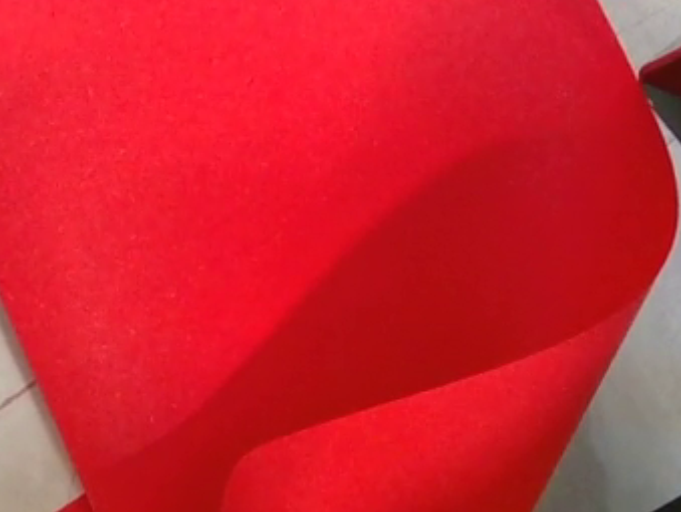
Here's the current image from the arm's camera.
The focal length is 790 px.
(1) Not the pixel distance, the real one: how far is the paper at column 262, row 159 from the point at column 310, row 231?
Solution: roughly 1.1 cm
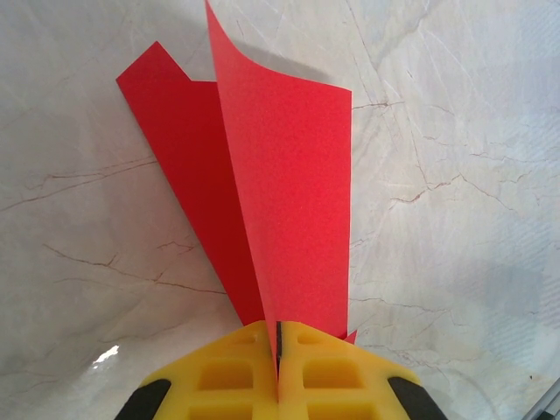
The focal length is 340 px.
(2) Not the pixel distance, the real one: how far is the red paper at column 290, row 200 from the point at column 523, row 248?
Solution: roughly 26.5 cm
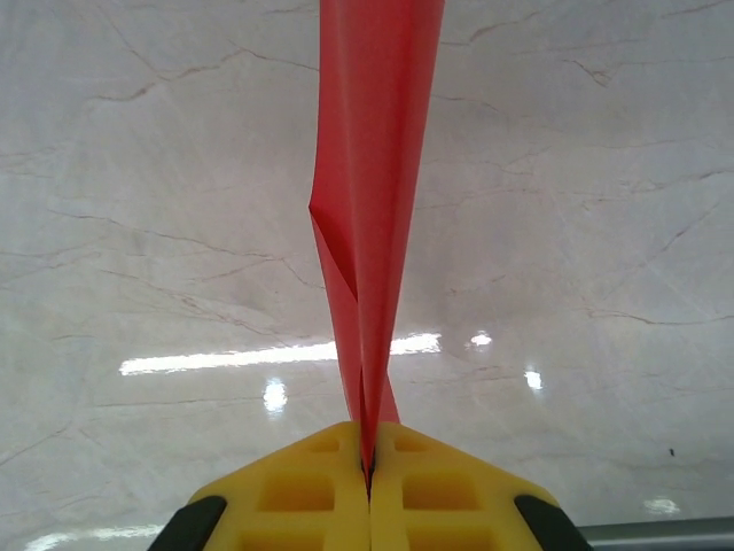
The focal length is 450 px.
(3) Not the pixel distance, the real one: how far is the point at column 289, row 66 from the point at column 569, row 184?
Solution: roughly 12.7 cm
